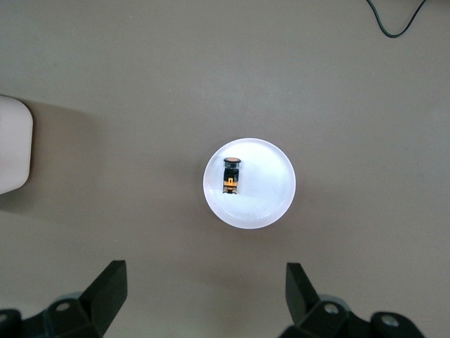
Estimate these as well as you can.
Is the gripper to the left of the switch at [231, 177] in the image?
Yes.
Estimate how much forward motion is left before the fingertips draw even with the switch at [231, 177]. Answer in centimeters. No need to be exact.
About 37 centimeters.
